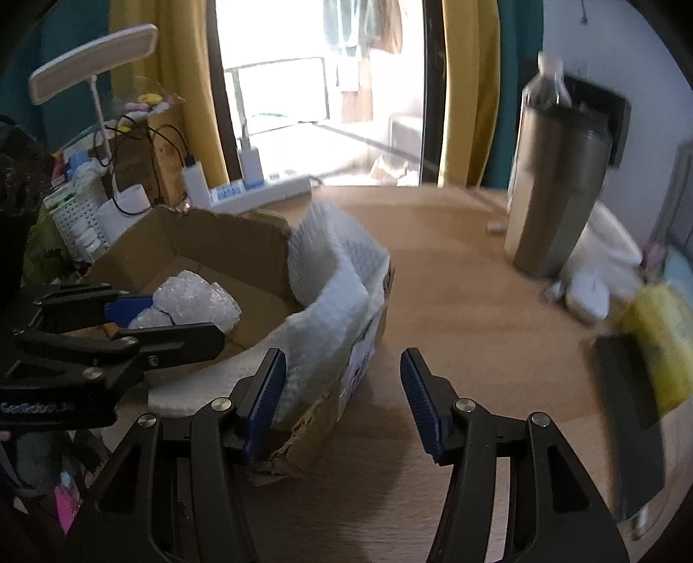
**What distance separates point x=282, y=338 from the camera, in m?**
Roughly 0.113 m.

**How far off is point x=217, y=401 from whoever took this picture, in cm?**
7.5 cm from the camera.

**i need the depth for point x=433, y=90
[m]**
About 0.818 m.

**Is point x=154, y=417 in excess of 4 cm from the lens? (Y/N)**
Y

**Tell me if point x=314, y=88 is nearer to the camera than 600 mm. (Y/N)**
N

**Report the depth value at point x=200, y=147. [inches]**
About 17.0 in.

